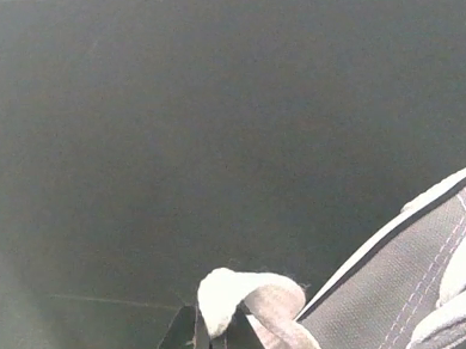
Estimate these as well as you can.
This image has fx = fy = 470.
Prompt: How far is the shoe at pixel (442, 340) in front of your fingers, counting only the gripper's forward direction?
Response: Looks like 1.6 cm.

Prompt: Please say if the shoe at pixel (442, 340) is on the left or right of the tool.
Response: Pretty sure it's right.

